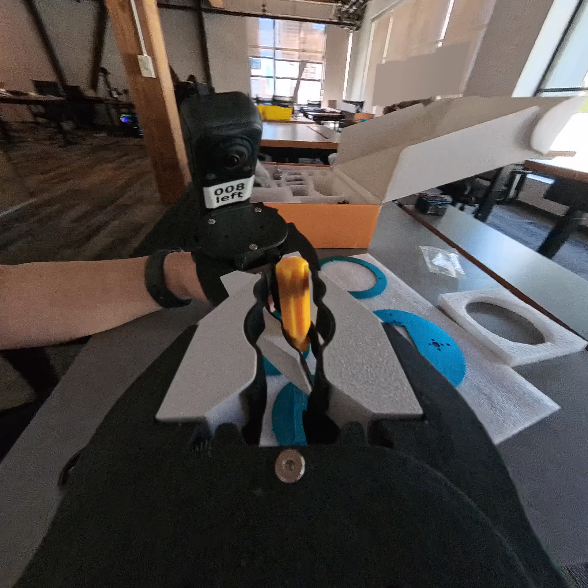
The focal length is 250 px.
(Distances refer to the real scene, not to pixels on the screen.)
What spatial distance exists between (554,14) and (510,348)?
4720mm

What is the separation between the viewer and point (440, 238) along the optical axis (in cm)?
57.0

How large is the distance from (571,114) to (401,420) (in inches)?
23.83

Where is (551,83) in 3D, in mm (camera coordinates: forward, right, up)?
(3006, 3133, 2566)

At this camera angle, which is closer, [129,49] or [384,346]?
[384,346]

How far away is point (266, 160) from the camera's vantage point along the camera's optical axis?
1786 mm

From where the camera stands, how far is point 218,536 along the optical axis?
0.041m

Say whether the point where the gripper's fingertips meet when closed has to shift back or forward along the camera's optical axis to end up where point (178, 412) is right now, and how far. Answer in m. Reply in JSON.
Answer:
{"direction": "back", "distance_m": 0.089}

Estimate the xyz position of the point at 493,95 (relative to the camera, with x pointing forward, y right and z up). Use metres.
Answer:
(3.340, 2.701, 2.689)

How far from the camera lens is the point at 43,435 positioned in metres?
0.194

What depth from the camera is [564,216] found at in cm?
129.5

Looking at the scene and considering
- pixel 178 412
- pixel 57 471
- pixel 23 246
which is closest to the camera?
pixel 178 412

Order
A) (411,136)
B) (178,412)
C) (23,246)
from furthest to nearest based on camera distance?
(23,246)
(411,136)
(178,412)

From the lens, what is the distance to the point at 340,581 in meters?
0.037

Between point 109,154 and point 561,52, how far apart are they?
665.6 centimetres

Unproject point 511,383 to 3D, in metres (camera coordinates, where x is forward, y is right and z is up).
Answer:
(0.251, 0.221, -0.091)

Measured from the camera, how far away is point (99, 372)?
0.239 m

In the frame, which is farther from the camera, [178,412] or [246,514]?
[178,412]

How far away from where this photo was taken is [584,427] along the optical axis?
223 mm

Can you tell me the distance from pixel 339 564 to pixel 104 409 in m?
0.249

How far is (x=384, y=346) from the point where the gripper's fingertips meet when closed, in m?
0.083

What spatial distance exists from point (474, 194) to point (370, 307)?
83.05 inches

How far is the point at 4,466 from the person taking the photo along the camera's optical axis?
177 millimetres

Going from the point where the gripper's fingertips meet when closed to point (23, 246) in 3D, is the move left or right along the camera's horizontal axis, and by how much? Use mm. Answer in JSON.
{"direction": "left", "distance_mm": 1983}

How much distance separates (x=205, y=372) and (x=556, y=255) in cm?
300.9

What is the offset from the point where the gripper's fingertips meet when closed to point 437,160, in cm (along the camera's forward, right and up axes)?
(24.9, 23.5, 20.5)

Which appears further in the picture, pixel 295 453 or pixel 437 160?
pixel 437 160
